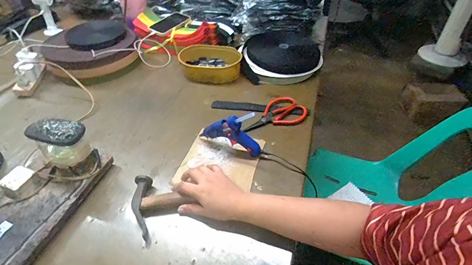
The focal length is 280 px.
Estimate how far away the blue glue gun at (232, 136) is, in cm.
58.0
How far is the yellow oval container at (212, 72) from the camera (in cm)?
84.5
